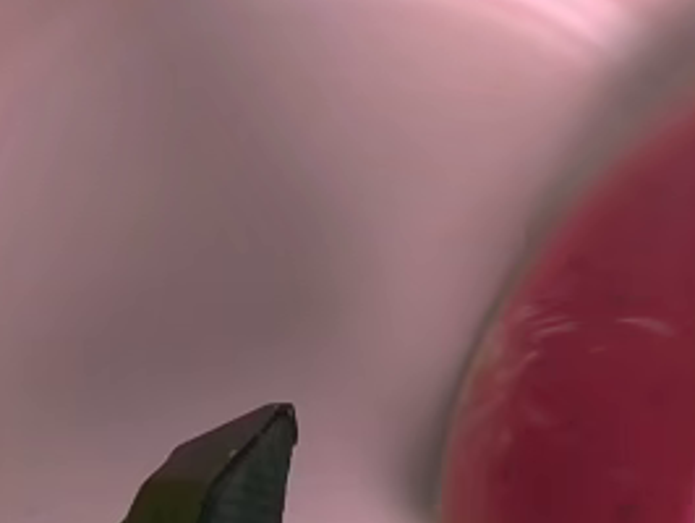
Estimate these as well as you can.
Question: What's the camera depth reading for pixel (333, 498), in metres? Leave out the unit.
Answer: 0.169

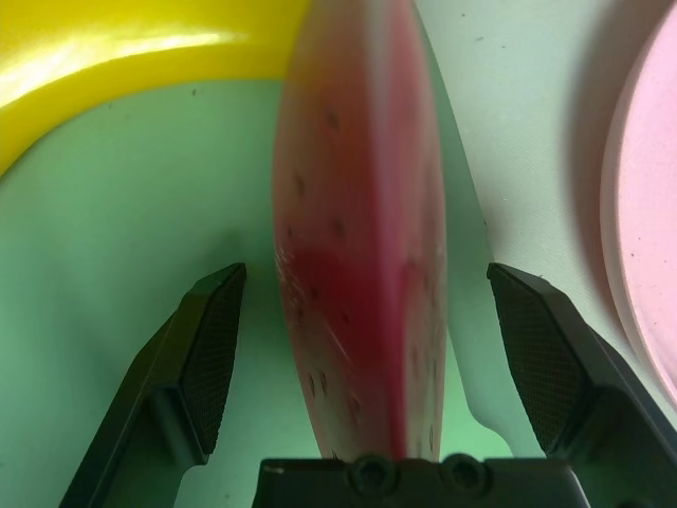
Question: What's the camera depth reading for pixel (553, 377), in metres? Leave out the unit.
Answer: 0.089

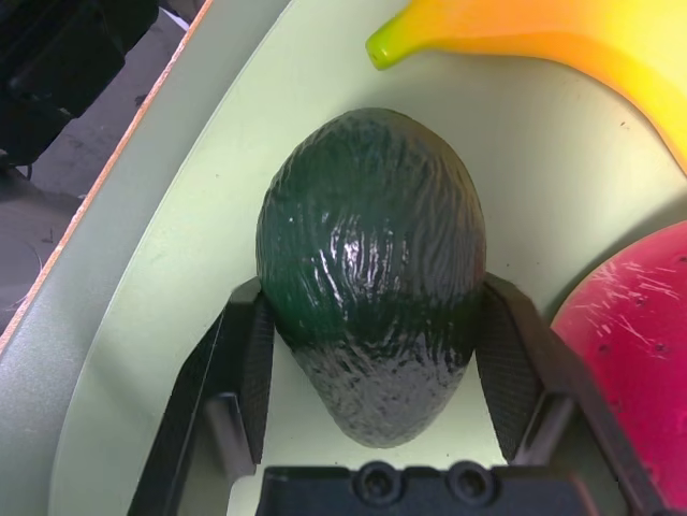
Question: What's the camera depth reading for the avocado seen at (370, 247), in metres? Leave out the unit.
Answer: 0.101

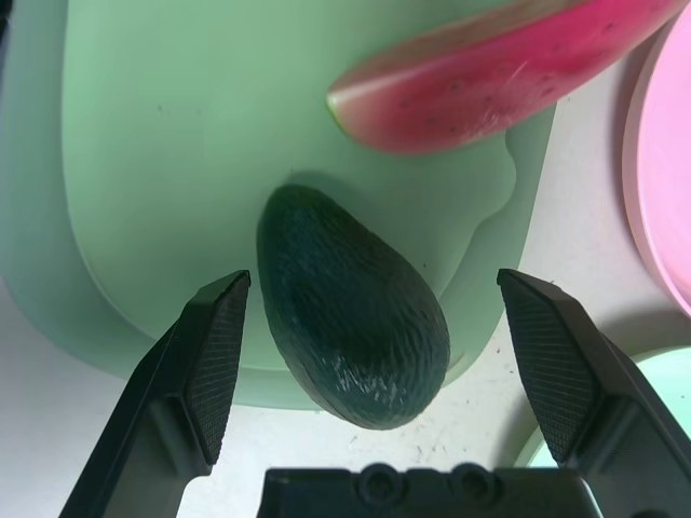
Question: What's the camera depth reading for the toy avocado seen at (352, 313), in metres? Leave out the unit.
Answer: 0.116

